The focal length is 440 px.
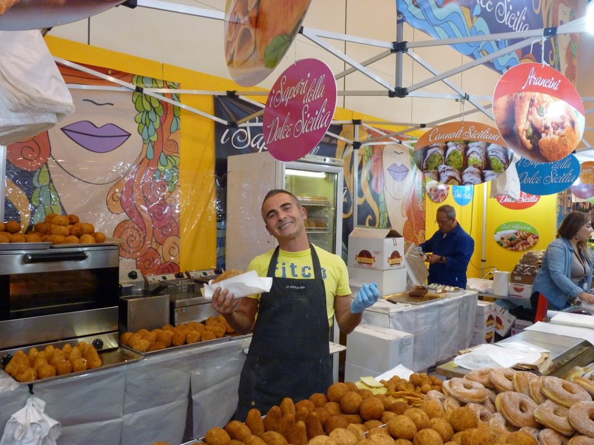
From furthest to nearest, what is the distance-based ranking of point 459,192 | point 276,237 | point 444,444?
point 459,192, point 276,237, point 444,444

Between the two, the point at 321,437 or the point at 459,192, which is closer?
the point at 321,437

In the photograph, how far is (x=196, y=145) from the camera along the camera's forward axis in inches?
180

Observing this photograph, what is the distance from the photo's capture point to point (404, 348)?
434 centimetres

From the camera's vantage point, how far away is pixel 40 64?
6.73 ft

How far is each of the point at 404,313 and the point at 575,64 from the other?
9.54 m

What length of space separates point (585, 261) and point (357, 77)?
390cm

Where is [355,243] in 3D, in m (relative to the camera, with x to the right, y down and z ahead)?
(0.71, 0.25, 5.33)

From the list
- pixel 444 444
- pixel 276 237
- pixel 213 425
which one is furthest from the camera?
pixel 213 425

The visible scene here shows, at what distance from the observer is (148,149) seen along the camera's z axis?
419 centimetres

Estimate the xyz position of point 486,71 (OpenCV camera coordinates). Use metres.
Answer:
(3.99, -3.17, 9.24)

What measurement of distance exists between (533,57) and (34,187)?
21.9ft

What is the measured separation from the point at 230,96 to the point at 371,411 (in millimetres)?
3766

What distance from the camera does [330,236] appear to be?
194 inches

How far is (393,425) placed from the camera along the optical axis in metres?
1.51

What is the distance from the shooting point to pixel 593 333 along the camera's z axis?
3.13 metres

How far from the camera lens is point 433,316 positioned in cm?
510

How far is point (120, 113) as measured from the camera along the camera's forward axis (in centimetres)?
399

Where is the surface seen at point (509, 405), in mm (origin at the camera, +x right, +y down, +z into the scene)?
(812, 699, 1684)

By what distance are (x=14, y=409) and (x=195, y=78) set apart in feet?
10.9

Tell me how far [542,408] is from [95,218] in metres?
3.60

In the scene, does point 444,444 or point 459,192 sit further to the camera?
point 459,192

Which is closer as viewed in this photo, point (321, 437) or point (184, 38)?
point (321, 437)
